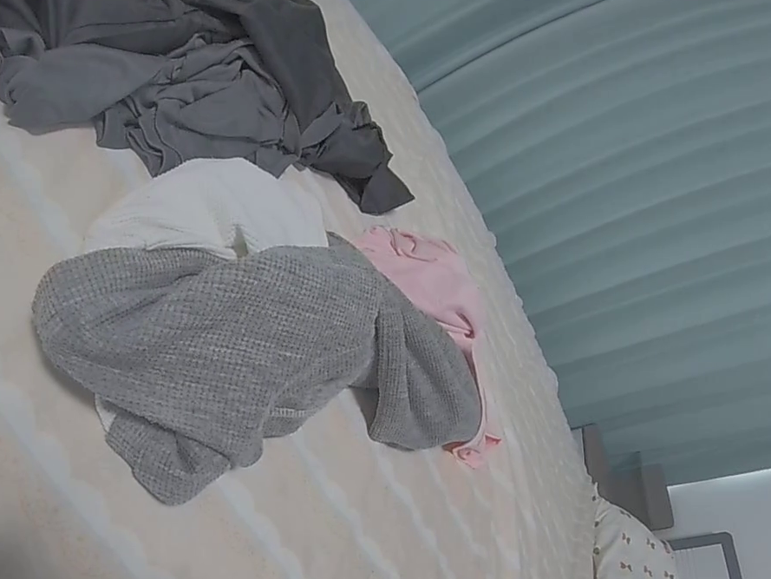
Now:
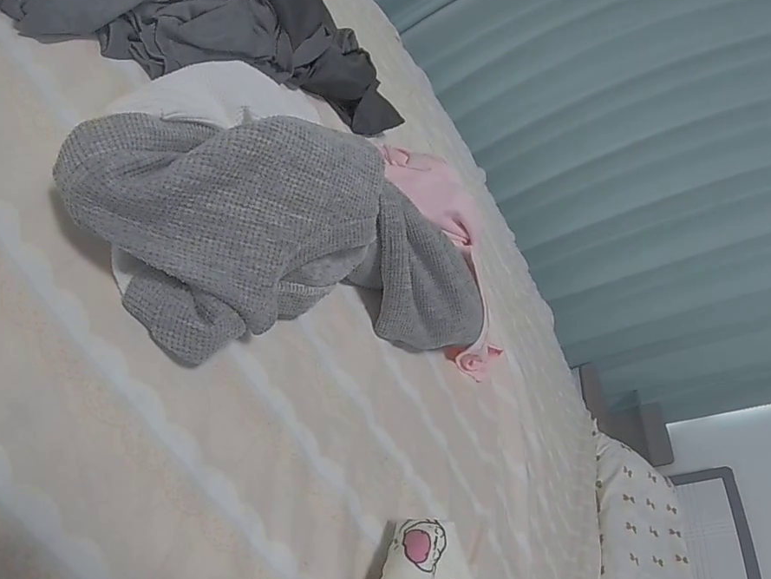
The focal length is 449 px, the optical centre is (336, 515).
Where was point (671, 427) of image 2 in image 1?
[672, 490]
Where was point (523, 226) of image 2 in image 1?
[531, 288]
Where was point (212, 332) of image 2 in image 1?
[194, 479]
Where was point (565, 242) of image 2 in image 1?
[574, 307]
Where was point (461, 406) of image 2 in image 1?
[455, 500]
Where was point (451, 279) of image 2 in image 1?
[449, 384]
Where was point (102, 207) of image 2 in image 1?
[80, 357]
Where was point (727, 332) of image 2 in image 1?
[731, 398]
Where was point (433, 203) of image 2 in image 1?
[436, 296]
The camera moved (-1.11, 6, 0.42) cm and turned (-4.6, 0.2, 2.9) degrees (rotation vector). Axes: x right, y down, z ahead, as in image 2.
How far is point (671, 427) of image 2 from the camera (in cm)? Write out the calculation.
Match in image 1: (672, 490)
Lens distortion: too large to triangulate
Estimated depth ≈ 158.3 cm
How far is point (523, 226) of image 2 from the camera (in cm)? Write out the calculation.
Match in image 1: (531, 288)
Lens distortion: too large to triangulate
Estimated depth ≈ 119.5 cm
